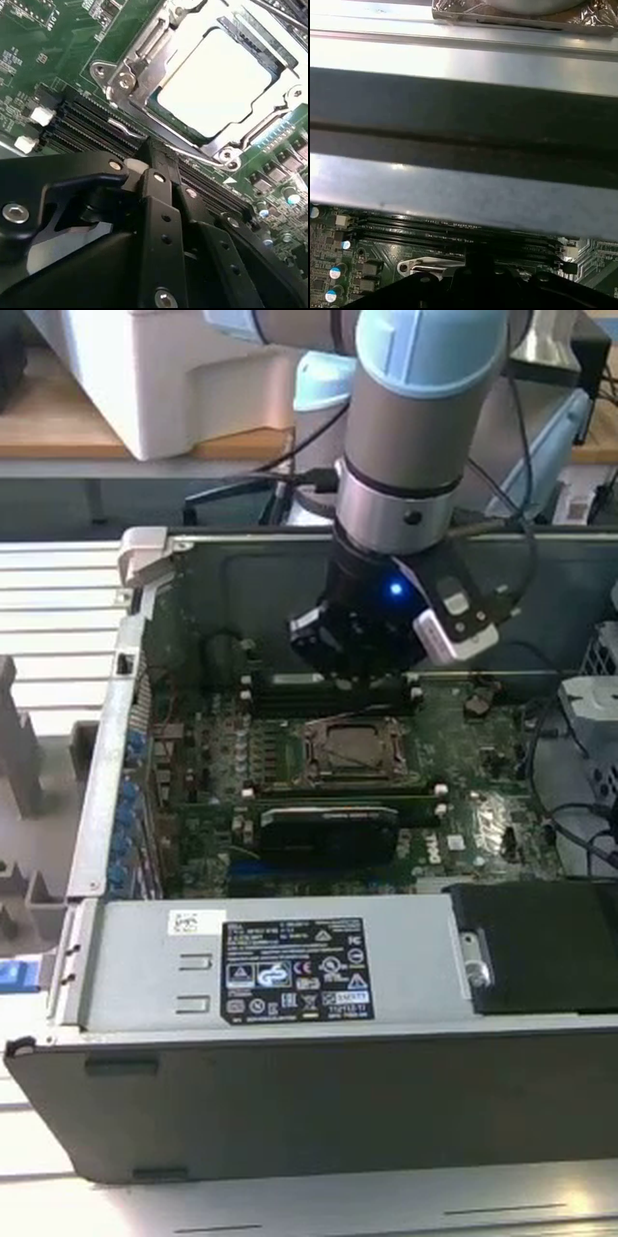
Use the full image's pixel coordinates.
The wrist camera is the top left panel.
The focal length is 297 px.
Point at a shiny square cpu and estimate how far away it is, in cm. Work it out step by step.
Location: (221, 83)
Edge pixels: (185, 124), (247, 51)
Size in the image = √((247 − 185)² + (124 − 51)²) = 96 px
Real size ≈ 4.4 cm
Depth = focal length × real size ÷ size in the image = 297 × 4.4 ÷ 96 = 13.6 cm
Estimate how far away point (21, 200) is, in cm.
7.8
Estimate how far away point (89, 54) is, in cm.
14.2
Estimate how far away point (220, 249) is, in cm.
9.1
